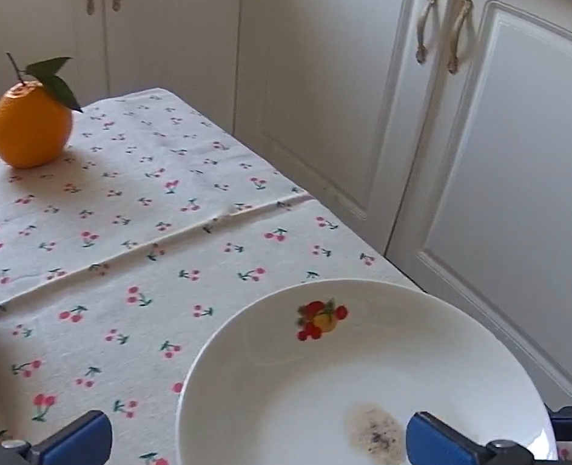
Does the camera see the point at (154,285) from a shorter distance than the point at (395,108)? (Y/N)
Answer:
Y
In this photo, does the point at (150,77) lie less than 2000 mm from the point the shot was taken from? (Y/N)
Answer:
Y
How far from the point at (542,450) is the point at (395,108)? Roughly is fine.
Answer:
771 mm
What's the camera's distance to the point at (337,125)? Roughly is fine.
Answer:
1012 mm
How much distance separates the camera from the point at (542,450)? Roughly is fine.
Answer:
179 mm
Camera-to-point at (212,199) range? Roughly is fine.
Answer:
350 mm
